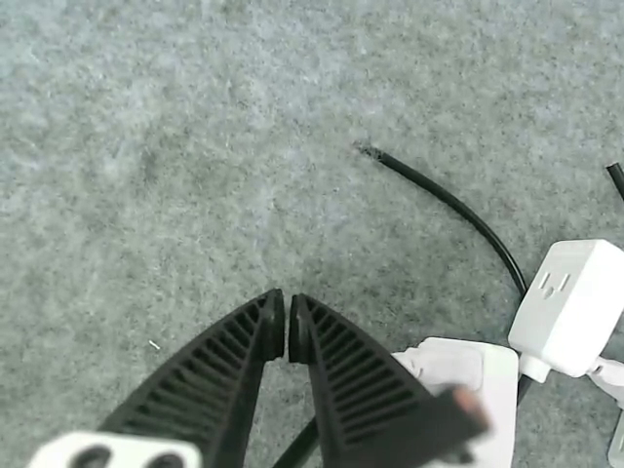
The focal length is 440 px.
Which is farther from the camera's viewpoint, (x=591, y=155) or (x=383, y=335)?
(x=591, y=155)

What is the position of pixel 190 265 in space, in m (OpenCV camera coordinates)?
(-0.043, 0.014, 0.164)

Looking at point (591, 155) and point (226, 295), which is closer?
point (226, 295)

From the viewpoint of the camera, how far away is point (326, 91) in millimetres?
190

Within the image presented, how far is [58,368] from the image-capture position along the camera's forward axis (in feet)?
0.488

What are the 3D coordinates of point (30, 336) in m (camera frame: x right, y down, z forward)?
(-0.093, 0.036, 0.149)

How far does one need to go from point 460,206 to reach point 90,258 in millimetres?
146

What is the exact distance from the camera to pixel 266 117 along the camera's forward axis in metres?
0.183

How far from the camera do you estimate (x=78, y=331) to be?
15.2 cm

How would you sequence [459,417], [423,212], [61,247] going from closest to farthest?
[459,417] < [61,247] < [423,212]

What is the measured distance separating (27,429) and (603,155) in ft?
0.845

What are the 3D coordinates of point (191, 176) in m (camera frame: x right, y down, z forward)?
(-0.045, -0.020, 0.171)

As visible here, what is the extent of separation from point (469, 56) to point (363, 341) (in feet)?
0.526

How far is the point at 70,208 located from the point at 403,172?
5.10 inches

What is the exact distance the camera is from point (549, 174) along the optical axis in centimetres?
20.0

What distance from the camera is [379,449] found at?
74 mm

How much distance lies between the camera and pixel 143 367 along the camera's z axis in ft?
0.504

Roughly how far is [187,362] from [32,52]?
0.146m

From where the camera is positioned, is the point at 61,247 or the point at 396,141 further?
the point at 396,141

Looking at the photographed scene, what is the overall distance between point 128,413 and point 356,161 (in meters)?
0.132

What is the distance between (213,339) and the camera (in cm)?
10.4

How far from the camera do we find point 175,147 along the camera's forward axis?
0.173m

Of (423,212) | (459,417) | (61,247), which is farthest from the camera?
(423,212)
